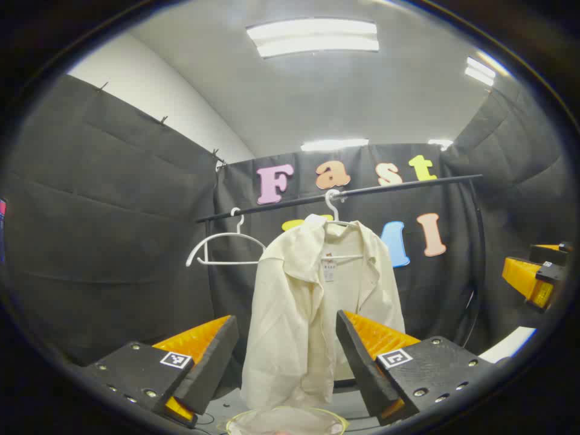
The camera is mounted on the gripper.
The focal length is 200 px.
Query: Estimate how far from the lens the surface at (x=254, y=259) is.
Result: 44.2in.
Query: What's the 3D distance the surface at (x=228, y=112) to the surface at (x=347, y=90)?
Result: About 63.4in, straight-line.
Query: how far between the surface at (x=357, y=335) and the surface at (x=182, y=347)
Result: Around 4.5in.
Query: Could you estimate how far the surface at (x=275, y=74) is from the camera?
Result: 62.9in from the camera.
